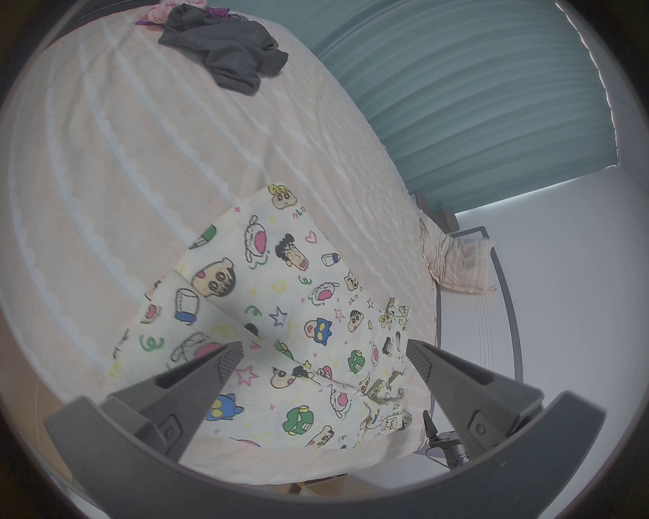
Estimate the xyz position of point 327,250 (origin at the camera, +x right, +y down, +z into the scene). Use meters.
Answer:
(0.007, -0.016, 0.310)

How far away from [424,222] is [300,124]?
1012mm

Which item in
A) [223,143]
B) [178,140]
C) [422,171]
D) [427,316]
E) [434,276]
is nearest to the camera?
[178,140]

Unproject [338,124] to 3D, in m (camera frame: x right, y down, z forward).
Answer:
(0.053, -0.485, 0.529)

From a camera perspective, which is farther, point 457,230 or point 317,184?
point 457,230

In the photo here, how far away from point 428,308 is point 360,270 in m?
0.635

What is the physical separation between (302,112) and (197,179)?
0.365m

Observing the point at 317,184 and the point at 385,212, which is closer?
the point at 317,184

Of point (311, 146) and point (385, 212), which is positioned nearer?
point (311, 146)

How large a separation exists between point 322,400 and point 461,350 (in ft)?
3.026

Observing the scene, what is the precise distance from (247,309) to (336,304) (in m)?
0.162

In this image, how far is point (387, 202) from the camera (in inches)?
25.71

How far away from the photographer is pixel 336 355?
11.02 inches

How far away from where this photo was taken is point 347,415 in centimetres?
22.9

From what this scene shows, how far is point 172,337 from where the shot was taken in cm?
11.7

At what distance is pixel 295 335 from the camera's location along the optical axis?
23.1 centimetres

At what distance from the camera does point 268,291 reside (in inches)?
8.41

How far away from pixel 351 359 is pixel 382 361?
127 mm

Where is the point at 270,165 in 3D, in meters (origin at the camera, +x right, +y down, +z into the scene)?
(-0.089, -0.157, 0.264)

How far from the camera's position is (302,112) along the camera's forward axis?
376mm

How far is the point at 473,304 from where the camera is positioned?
2.648ft

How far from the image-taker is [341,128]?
1.764ft

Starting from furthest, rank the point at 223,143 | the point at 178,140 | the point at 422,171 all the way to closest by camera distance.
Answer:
the point at 422,171 → the point at 223,143 → the point at 178,140
